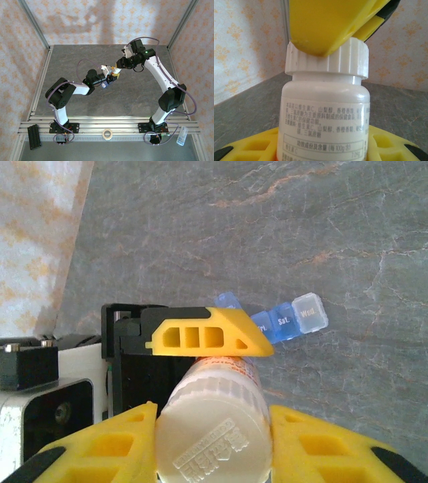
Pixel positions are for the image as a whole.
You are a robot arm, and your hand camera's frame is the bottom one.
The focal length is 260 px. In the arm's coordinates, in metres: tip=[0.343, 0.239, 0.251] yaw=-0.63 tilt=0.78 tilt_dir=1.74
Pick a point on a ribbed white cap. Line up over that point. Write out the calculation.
Ribbed white cap: pixel (214, 432)
Spot straight below the gripper: (217, 418)
Gap right in the picture ≈ 0.006 m
Gap up in the picture ≈ 0.000 m
Picture right, in the arm's axes = (cos(yaw), sin(yaw)) = (cos(-0.63), sin(-0.63)) = (0.808, -0.589)
Picture up, in the arm's axes = (-sin(yaw), cos(yaw)) = (0.589, 0.808)
Move = gap right · picture right + gap up · picture up = 0.006 · (0.808, -0.589) + 0.000 · (0.589, 0.808) = (0.005, -0.004) m
Target = tip + move = (0.343, 0.239) + (0.005, -0.004) = (0.348, 0.235) m
Length of the move = √(0.005² + (-0.004)²) = 0.006 m
Lined up to begin with (within 0.02 m)? 0.006 < 0.02, so yes
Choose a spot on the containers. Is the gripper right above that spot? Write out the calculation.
Containers: pixel (284, 321)
Spot straight below the gripper: (217, 418)
Gap right in the picture ≈ -0.053 m, after correcting for the viewing angle (in raw pixels, the point is right of the landing spot)
Gap up in the picture ≈ 0.046 m
Picture right, in the arm's axes = (cos(yaw), sin(yaw)) = (cos(-0.63), sin(-0.63)) = (0.808, -0.589)
Picture up, in the arm's axes = (-sin(yaw), cos(yaw)) = (0.589, 0.808)
Move = gap right · picture right + gap up · picture up = -0.053 · (0.808, -0.589) + 0.046 · (0.589, 0.808) = (-0.016, 0.068) m
Target = tip + move = (0.343, 0.239) + (-0.016, 0.068) = (0.327, 0.307) m
Length of the move = √((-0.016)² + 0.068²) = 0.070 m
Lined up (within 0.02 m)? 0.070 ≥ 0.02, so no
